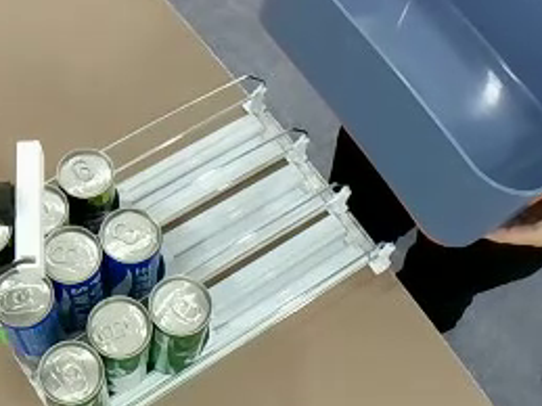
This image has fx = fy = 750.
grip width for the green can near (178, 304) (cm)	4.3
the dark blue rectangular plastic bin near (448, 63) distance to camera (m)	0.614
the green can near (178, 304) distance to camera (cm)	60.4
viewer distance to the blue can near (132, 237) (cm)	61.8
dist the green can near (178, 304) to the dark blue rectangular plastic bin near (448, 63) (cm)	31.6
